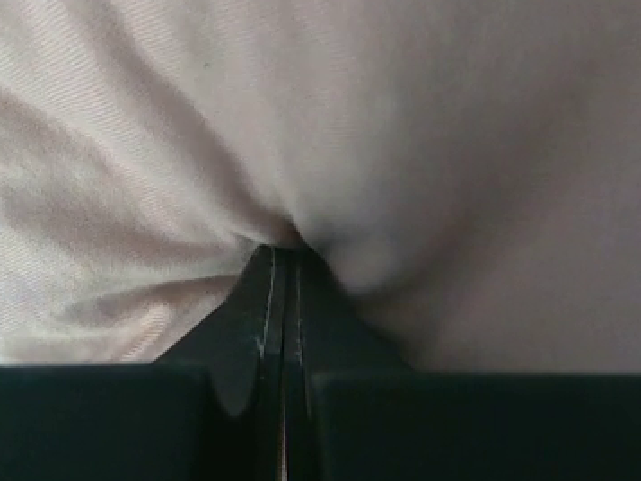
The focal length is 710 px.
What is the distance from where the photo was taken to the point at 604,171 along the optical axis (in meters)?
0.14

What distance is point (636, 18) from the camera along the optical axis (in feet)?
0.42

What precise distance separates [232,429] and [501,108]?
0.10m

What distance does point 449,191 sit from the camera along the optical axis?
14.1cm

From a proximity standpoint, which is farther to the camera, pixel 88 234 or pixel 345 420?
pixel 88 234

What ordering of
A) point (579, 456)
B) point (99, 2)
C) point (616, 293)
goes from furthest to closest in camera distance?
point (616, 293) > point (99, 2) > point (579, 456)

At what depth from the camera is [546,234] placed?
0.15 m

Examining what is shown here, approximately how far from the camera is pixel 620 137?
0.451ft

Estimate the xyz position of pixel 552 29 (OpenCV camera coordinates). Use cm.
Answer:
(4.3, -3.9, 12.7)

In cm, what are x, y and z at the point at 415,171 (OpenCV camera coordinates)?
(1.9, -1.4, 13.7)

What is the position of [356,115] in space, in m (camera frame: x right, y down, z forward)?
(0.007, -0.024, 0.131)

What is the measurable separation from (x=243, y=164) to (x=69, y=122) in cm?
3.5

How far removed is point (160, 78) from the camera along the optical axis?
12.9 centimetres

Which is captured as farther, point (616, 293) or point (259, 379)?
point (616, 293)

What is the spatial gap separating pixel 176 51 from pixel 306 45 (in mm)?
24

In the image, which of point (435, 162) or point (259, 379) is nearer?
point (259, 379)

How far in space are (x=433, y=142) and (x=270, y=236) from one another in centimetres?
3.8

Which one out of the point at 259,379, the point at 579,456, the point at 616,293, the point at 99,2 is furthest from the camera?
the point at 616,293

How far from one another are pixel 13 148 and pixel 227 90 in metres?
0.04

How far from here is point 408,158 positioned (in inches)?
5.35

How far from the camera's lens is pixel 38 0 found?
123mm

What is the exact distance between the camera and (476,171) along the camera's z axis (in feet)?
0.46

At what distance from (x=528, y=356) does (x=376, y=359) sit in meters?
0.08
